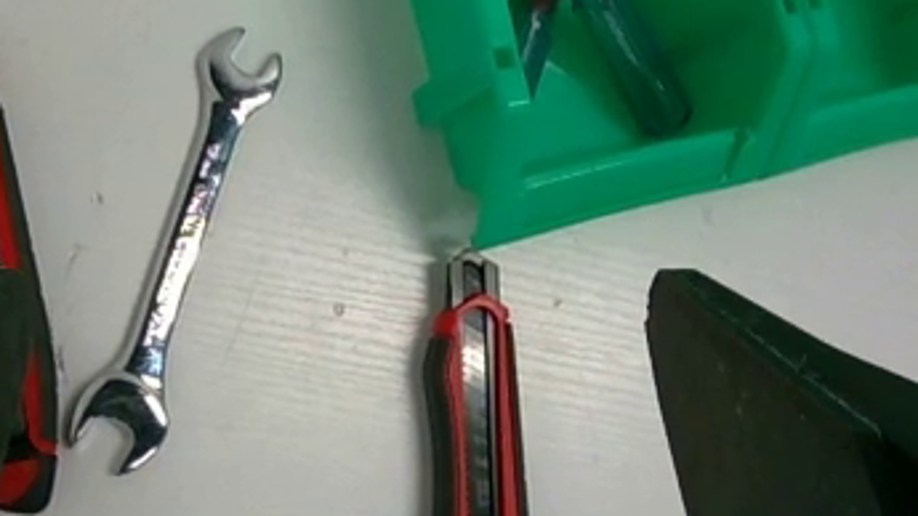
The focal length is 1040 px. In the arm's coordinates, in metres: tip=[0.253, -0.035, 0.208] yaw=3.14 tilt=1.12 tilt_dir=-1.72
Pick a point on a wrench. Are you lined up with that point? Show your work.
Wrench: at (131, 394)
Spot straight below the gripper: (176, 353)
Gap right in the picture ~ -0.015 m
Gap up in the picture ~ -0.014 m
Picture right, in the arm's axes = (cos(yaw), sin(yaw)) = (cos(3.14), sin(3.14)) = (-1.000, 0.002)
Picture up, in the arm's axes = (-sin(yaw), cos(yaw)) = (-0.002, -1.000)
Move = gap right * picture right + gap up * picture up = -0.015 * (-1.000, 0.002) + (-0.014) * (-0.002, -1.000) = (0.015, 0.014) m
Target = tip + move = (0.253, -0.035) + (0.015, 0.014) = (0.268, -0.021) m
Length of the move = sqrt(0.015**2 + 0.014**2) = 0.021 m
Lined up (within 0.02 m)? 0.021 >= 0.02, so no
